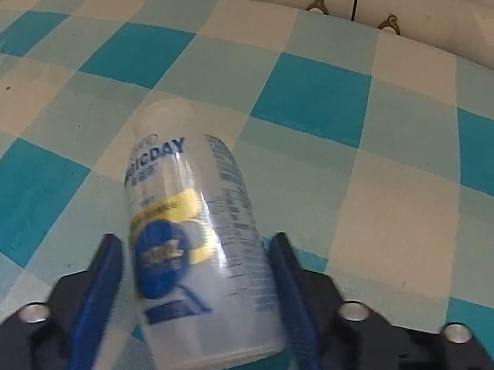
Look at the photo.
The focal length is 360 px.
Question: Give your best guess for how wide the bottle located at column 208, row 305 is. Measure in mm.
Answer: I'd say 39 mm.

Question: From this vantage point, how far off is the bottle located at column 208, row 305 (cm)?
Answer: I'd estimate 9 cm.

